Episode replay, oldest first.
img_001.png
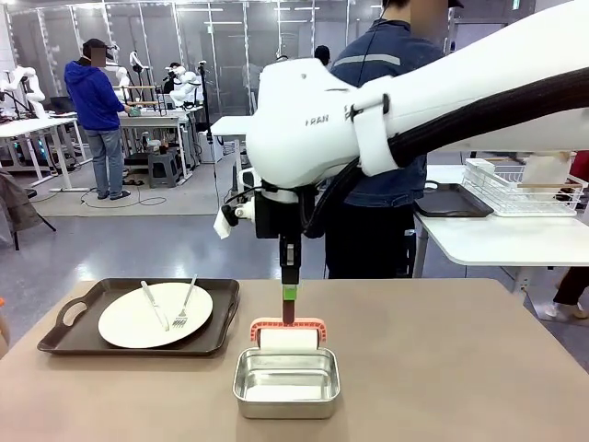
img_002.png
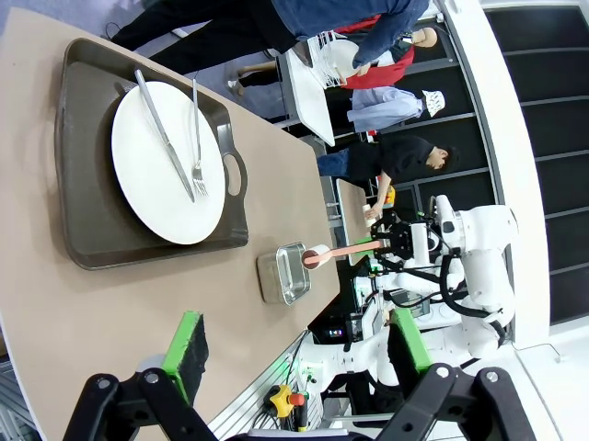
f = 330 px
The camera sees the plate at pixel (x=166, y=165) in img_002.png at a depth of 18.6 inches.
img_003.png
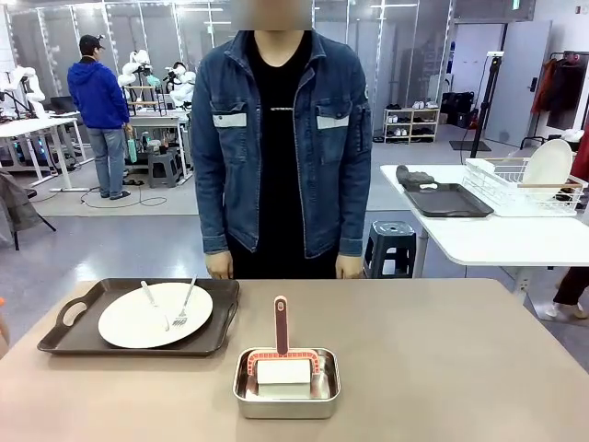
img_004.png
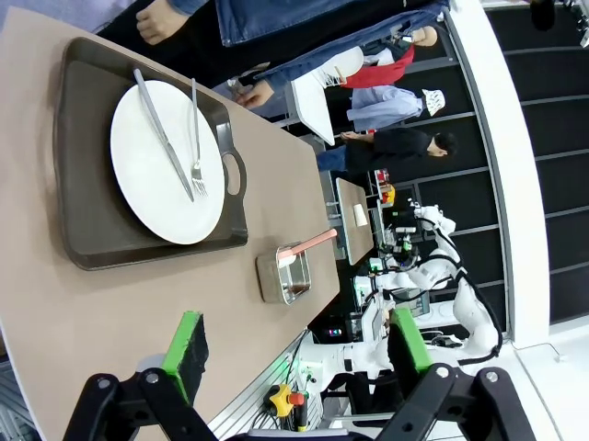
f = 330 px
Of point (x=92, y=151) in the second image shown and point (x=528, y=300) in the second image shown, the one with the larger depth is point (x=528, y=300) in the second image shown.
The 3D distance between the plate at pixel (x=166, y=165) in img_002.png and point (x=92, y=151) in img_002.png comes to 5.1 inches.
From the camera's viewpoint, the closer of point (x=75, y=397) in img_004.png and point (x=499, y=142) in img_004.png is point (x=75, y=397) in img_004.png.
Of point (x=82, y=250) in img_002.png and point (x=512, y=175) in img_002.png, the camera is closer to point (x=82, y=250) in img_002.png.
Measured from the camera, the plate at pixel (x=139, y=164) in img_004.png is 16.3 inches away.
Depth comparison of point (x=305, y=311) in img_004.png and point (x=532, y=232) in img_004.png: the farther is point (x=532, y=232) in img_004.png.
